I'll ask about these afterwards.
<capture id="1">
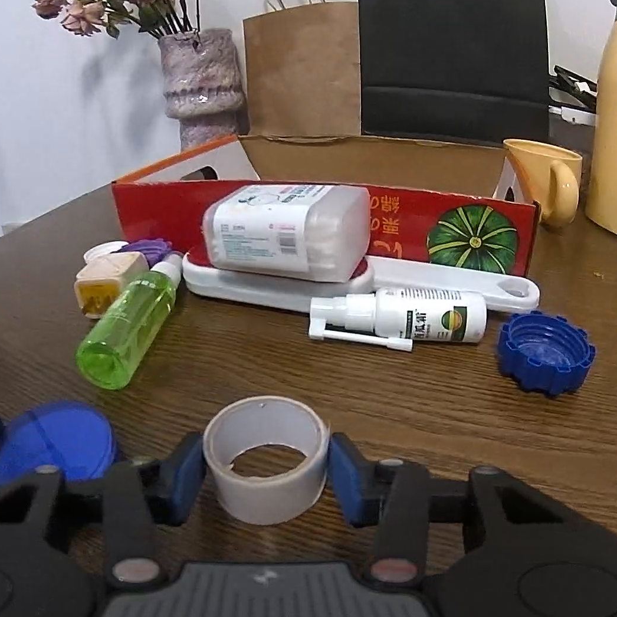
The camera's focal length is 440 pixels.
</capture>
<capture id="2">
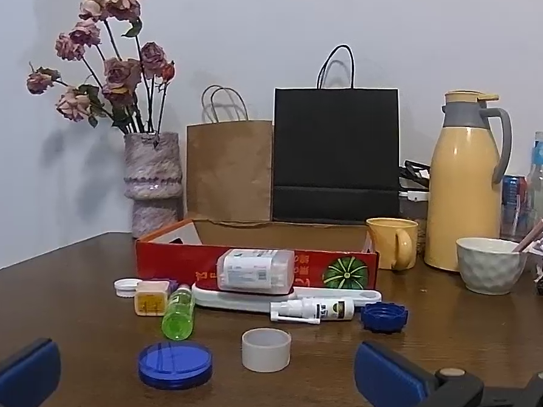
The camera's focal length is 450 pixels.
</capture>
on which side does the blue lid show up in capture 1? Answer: Right
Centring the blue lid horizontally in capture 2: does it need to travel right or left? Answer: Right
